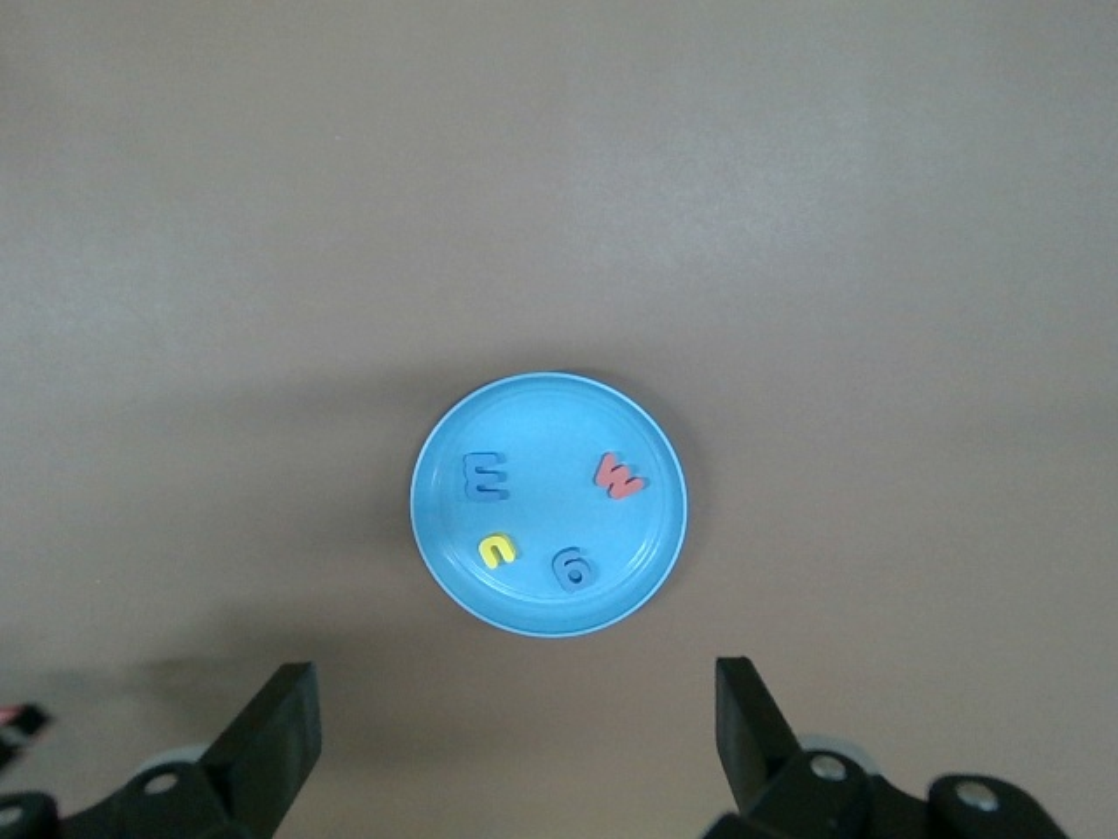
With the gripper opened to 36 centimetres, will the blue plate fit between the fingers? Yes.
